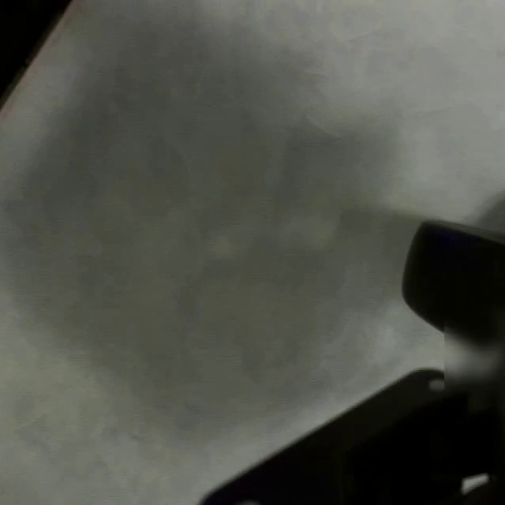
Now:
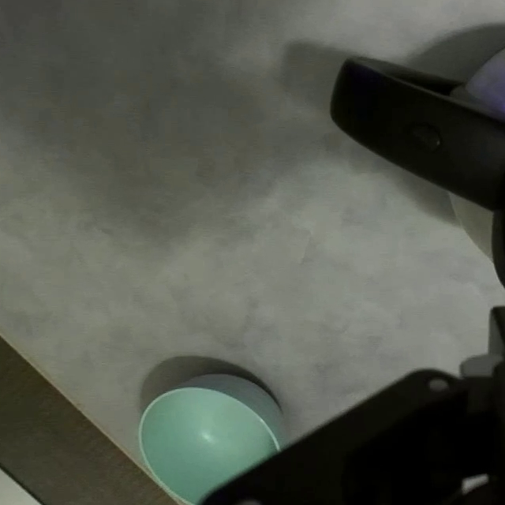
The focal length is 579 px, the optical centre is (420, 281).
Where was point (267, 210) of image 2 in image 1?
[324, 405]
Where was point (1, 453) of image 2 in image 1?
out of view
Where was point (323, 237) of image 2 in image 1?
hidden
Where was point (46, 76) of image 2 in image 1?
[80, 268]
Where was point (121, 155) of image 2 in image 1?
[156, 348]
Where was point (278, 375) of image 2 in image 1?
out of view
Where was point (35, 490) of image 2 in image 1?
out of view
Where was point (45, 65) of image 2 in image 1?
[79, 255]
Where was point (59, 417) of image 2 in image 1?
out of view
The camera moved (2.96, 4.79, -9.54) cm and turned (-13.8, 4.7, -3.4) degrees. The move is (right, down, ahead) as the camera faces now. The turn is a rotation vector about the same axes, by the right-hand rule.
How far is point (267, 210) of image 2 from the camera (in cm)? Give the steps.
Same point in image 1: (324, 405)
Lens distortion: small
Corrected for the turn = (324, 405) rotated by (13.8, -4.7, 3.4) degrees = (274, 257)
Shift in y = 257 − 210 = 47 px
Pixels from centre = 257 − 281 = -24 px
Depth = (focal length × move down − pixels from centre × move ahead) ÷ shift = (579 × 4.79 − (-24) × (-9.54)) ÷ 47 = (2773.41 − 228.96) ÷ 47 = 2544.45 ÷ 47 = 54.1 cm
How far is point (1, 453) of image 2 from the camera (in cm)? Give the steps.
Same point in image 1: out of view, so can't triangulate
Depth by eye ≈ 173.4 cm
